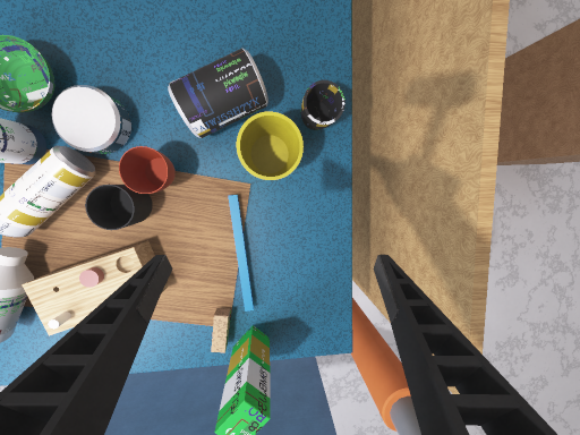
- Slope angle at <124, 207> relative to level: 0 deg
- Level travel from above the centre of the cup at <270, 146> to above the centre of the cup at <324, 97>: 9.3 centimetres
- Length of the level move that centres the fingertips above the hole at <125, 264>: 21.4 centimetres
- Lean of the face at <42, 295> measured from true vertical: 90 deg
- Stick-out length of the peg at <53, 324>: 2.1 centimetres
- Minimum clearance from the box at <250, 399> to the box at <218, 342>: 1.1 centimetres
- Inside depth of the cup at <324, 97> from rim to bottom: 5.5 centimetres
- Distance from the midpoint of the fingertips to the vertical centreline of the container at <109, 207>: 20.7 centimetres
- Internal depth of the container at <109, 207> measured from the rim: 4.8 centimetres
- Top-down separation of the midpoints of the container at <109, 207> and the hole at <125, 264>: 8.1 centimetres
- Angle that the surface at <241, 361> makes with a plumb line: 0 deg
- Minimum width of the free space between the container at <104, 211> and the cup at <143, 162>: 0.7 centimetres
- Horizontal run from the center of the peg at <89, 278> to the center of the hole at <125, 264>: 4.4 centimetres
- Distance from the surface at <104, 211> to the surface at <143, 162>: 8.8 centimetres
